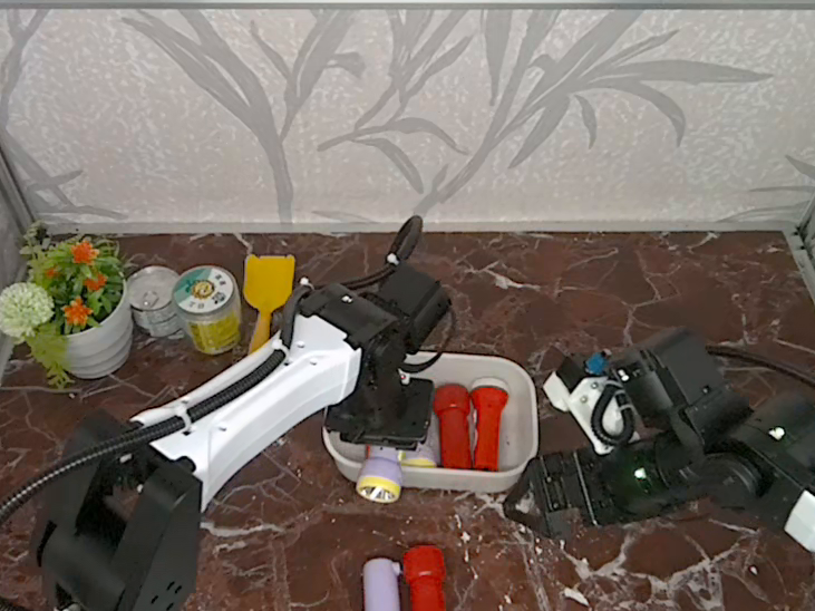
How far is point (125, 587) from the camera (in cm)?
49.5
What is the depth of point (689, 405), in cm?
58.2
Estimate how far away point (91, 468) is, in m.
0.501
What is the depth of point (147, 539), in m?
0.485
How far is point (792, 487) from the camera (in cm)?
50.7
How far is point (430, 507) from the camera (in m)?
0.953
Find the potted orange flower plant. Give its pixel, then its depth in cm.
(73, 309), 96.9 cm
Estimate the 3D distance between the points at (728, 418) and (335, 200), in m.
0.760
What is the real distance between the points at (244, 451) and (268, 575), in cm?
39.4
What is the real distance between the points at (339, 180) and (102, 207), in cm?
36.7
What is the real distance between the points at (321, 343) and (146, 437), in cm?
15.4
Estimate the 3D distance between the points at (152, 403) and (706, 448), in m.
0.709
